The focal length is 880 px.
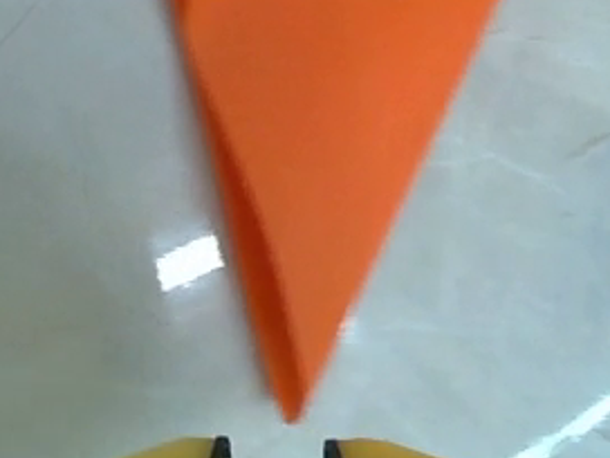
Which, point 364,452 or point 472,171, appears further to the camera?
point 472,171

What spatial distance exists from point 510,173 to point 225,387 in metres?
0.052

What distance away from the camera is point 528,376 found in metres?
0.145

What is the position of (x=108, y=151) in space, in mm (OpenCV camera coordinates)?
(-23, -9, 100)

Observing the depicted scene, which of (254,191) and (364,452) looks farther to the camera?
(254,191)

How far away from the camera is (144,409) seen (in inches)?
4.39

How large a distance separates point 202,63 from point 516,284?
0.064 meters

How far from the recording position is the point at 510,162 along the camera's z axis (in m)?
0.132

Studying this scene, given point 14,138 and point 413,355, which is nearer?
point 14,138

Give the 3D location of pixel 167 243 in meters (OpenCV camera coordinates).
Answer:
(-0.017, 0.002, 0.107)

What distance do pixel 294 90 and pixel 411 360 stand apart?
4.6 cm

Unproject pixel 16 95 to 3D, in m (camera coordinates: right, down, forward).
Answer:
(-0.031, -0.014, 0.093)

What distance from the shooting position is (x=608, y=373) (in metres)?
0.155

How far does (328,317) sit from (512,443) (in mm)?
46

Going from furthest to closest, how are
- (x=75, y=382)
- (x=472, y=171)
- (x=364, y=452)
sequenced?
(x=472, y=171)
(x=75, y=382)
(x=364, y=452)

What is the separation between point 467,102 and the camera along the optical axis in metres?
0.125

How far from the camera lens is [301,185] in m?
0.113

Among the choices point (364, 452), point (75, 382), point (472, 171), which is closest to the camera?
point (364, 452)

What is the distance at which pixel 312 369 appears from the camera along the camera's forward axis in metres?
0.123

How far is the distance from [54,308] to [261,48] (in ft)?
0.128

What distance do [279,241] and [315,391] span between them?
2.3 cm

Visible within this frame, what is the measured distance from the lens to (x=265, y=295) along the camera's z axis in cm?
11.6

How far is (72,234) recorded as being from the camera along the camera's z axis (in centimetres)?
10.1
